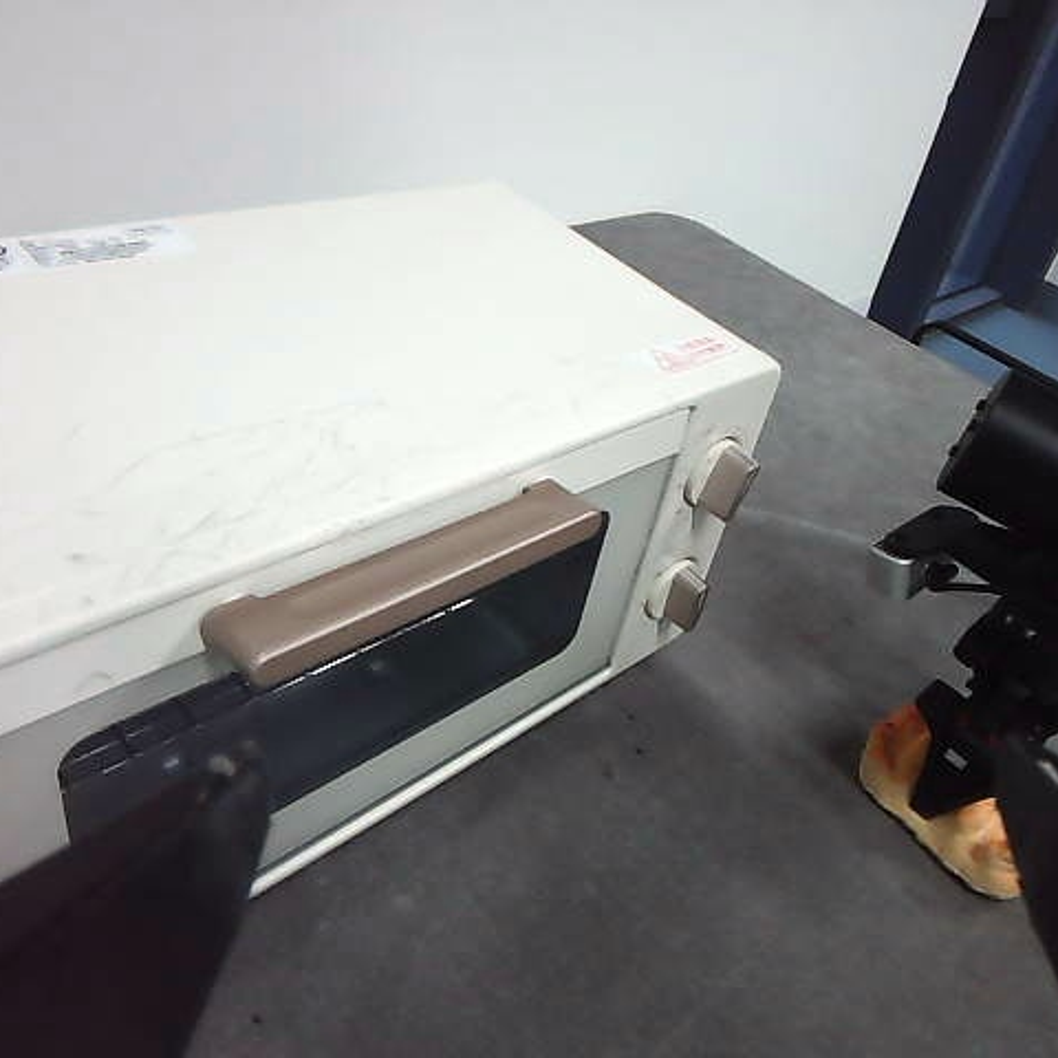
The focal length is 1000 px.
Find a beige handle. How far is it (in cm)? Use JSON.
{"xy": [283, 633], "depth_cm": 27.8}
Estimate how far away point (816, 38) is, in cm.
121.7
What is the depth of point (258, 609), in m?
0.284
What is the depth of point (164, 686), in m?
0.288
